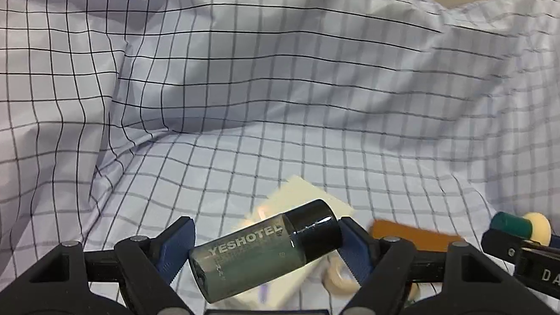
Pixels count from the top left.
1. Before I do anything, I need to know how wide the small dark bottle seen at column 228, row 265 is.
[1] 10.9 cm [2] 5.3 cm [3] 2.6 cm
3
